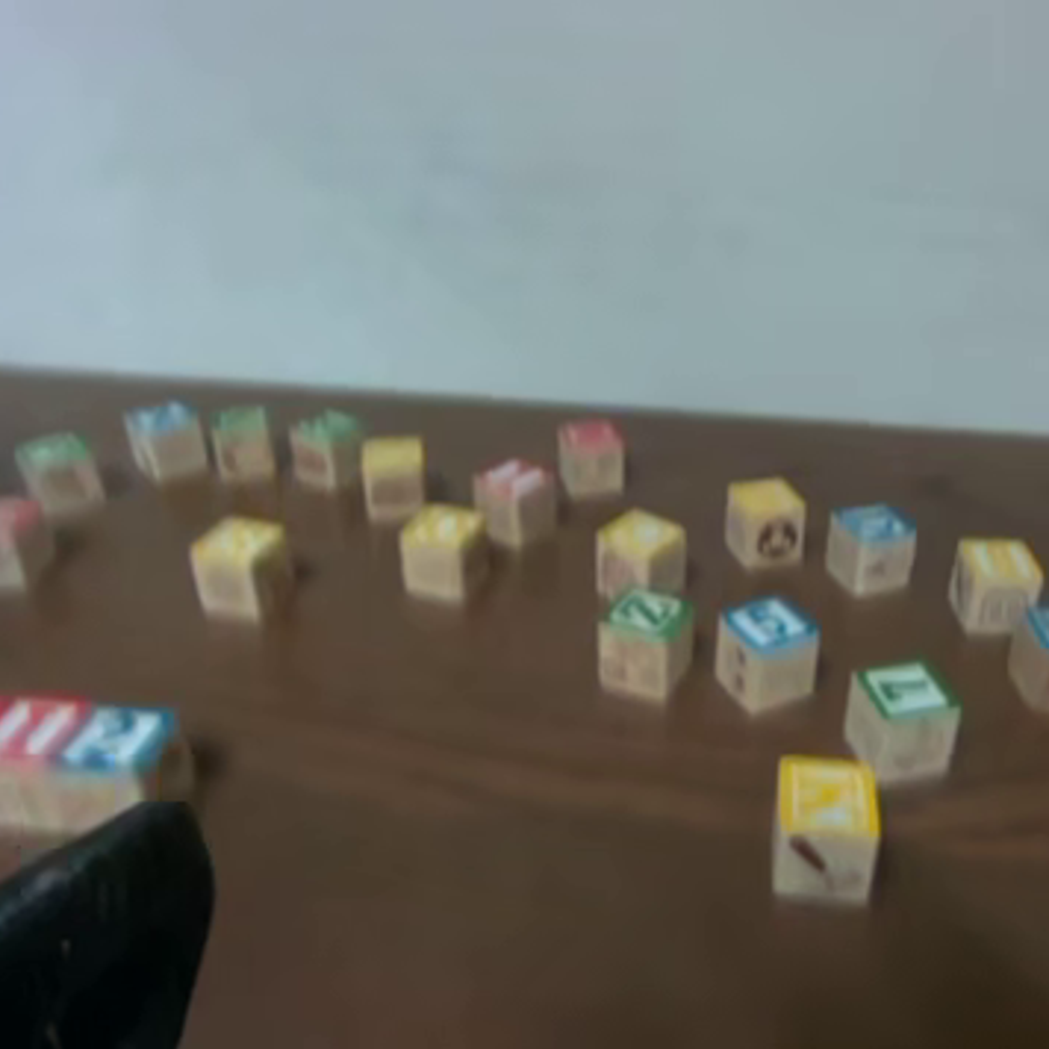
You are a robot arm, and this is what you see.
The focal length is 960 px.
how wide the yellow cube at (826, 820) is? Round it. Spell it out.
three centimetres
